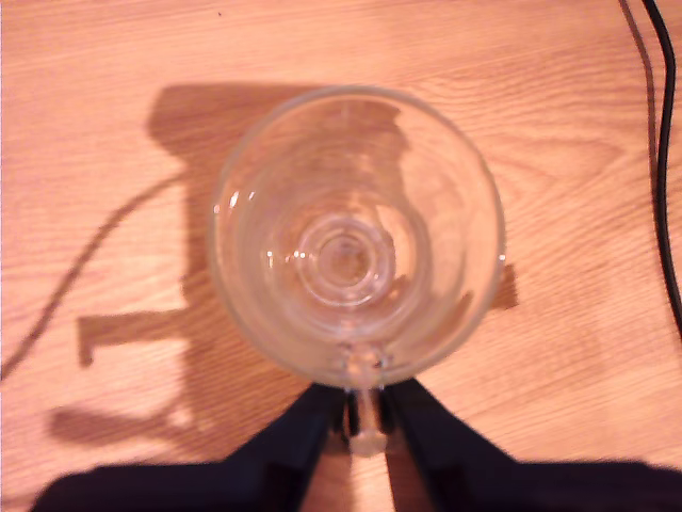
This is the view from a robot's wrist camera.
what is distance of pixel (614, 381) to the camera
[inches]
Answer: Roughly 9.1 in.
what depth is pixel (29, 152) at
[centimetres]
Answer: Around 20.7 cm.
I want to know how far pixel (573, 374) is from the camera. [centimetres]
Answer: Somewhere near 23.0 cm.
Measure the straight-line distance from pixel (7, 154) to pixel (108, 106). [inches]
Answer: Roughly 1.8 in.
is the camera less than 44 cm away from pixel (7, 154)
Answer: Yes
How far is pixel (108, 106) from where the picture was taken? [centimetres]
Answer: Its depth is about 21.3 cm.
